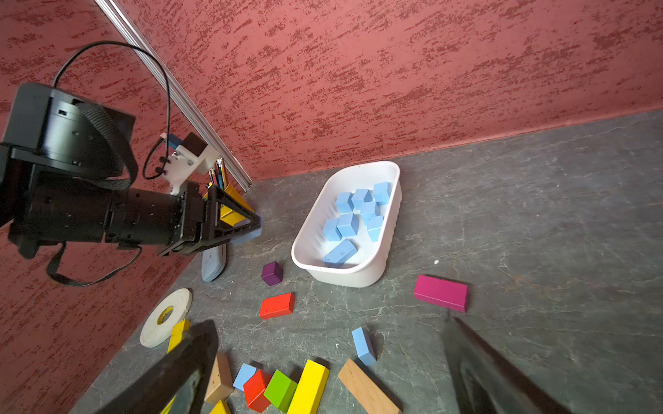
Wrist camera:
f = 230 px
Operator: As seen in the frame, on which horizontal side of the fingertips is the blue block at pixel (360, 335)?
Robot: Right.
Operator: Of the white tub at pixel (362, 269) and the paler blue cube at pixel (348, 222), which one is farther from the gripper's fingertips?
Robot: The paler blue cube.
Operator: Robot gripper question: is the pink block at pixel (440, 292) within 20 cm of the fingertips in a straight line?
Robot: Nope.
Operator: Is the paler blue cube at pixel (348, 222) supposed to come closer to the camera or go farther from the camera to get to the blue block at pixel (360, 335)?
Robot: Closer.
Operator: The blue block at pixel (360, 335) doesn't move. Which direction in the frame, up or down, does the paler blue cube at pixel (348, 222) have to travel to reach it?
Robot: Down.
